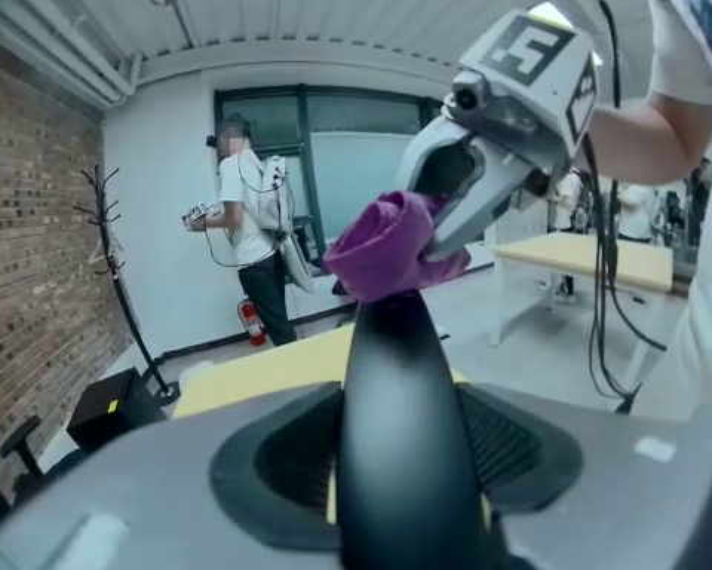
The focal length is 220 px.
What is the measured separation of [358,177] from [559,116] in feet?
8.841

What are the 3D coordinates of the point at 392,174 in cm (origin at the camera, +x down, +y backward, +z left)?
(-139.2, -260.0, -42.5)

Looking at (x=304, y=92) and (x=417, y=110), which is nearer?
(x=304, y=92)

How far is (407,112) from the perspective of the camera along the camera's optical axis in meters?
2.447

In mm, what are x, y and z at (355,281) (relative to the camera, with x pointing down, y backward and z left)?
(-2, -131, 1)

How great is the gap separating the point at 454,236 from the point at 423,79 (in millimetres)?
3083

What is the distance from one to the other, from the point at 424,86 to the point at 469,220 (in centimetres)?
322.1

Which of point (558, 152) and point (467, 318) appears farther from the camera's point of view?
point (467, 318)

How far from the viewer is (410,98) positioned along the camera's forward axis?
2.355 metres

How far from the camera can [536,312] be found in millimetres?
1859

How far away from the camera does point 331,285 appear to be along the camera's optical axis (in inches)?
102.87

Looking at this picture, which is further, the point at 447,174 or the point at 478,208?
the point at 447,174

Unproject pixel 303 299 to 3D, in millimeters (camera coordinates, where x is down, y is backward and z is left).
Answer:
(158, -2531, 593)

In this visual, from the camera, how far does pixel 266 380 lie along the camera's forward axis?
0.516 m

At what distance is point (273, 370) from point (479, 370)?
1438 millimetres

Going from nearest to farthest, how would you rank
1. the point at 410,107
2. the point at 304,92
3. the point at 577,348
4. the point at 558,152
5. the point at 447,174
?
the point at 558,152 < the point at 447,174 < the point at 577,348 < the point at 304,92 < the point at 410,107

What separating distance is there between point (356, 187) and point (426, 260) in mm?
2634

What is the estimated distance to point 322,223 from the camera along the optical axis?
2.539m

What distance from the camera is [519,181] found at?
0.372ft

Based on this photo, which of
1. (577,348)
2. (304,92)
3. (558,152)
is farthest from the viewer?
(304,92)

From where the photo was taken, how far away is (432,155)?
0.163m

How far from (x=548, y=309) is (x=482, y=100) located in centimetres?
262.8

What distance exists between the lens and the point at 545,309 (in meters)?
1.859
